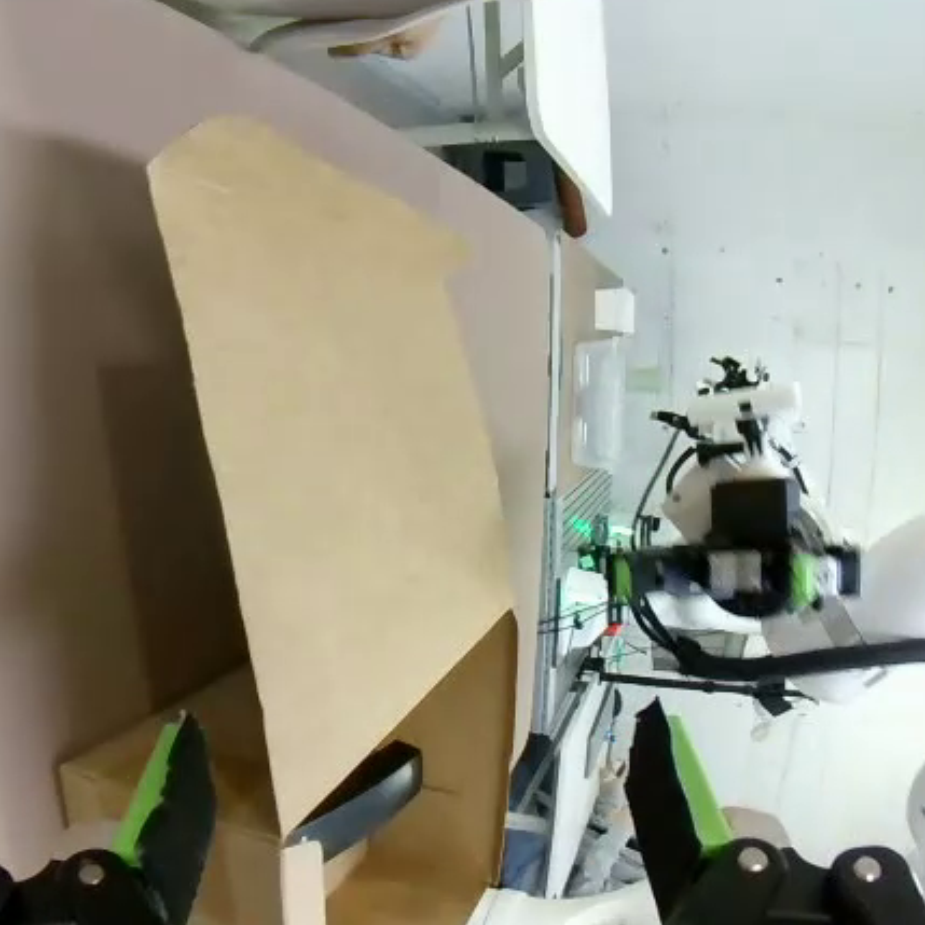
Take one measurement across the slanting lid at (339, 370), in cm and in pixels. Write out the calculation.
True size ≈ 19.4 cm
Opposite edges: (294, 148), (408, 710)
Apparent size = √((408 - 294)² + (710 - 148)²) = 573 px
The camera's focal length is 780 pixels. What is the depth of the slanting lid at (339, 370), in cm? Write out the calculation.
Distance = focal length × true size / apparent size = 780 × 19.4 / 573 = 26.4 cm
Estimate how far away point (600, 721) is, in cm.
228.4
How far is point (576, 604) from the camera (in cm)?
182.8
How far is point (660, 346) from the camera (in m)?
3.002
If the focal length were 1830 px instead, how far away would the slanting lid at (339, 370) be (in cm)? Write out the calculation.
Distance = focal length × true size / apparent size = 1830 × 19.4 / 573 = 62.0 cm
